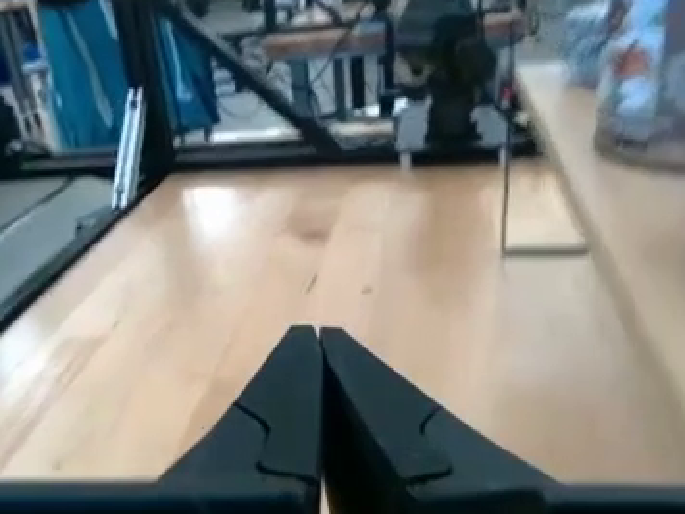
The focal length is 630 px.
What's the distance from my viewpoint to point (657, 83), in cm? 23.6 cm from the camera.
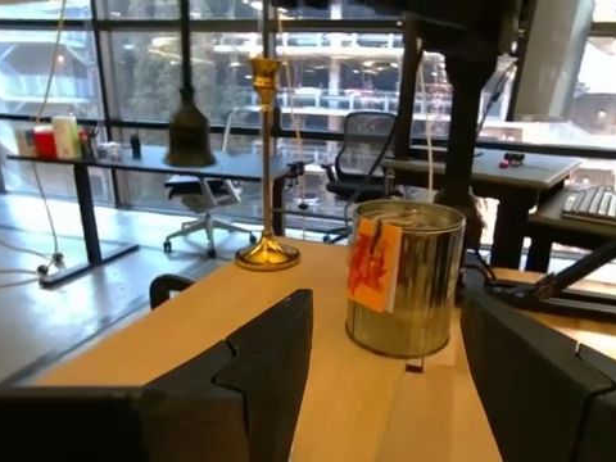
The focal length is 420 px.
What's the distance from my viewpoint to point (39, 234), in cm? 352.7 cm from the camera.
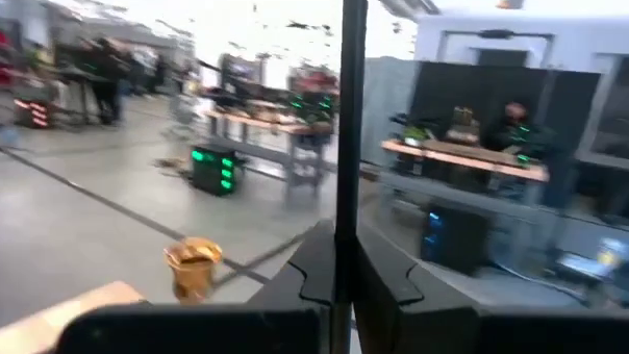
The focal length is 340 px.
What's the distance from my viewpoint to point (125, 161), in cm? 421.2 cm from the camera.
